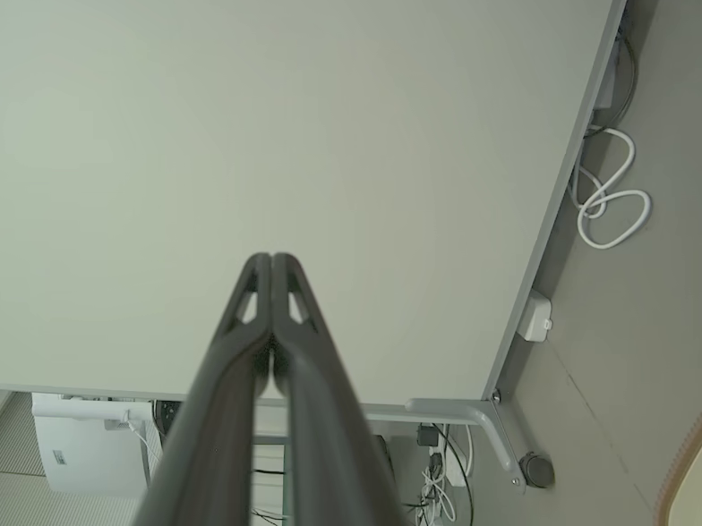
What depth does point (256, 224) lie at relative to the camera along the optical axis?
74.7cm

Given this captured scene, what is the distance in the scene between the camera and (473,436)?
1276 mm

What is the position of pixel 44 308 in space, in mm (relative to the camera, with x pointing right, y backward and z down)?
(-609, -785, 93)

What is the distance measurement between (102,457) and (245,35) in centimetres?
112.5

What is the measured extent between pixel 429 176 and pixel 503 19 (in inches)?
9.54

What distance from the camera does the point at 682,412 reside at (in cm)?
62.9

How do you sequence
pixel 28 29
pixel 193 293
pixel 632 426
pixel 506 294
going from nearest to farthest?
pixel 28 29 < pixel 632 426 < pixel 193 293 < pixel 506 294

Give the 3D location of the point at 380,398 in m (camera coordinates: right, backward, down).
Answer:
(0.061, -1.015, 0.303)

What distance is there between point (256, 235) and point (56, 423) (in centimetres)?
79.8

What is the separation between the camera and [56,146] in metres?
0.624

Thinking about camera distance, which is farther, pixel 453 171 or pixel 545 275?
pixel 545 275

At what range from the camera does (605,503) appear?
2.511ft

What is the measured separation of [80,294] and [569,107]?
907 millimetres

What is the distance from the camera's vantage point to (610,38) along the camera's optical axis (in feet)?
2.165

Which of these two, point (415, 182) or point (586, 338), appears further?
point (586, 338)

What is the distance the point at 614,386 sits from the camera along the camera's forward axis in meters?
0.753

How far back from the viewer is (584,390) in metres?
0.826

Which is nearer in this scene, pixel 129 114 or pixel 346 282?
pixel 129 114

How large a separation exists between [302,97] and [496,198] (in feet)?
1.201

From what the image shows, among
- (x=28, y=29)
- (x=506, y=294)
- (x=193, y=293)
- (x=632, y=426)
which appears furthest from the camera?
(x=506, y=294)

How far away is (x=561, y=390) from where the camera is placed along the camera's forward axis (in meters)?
0.889

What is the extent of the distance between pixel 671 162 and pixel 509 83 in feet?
0.782

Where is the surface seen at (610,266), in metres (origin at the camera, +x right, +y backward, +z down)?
(0.410, -0.768, 0.004)
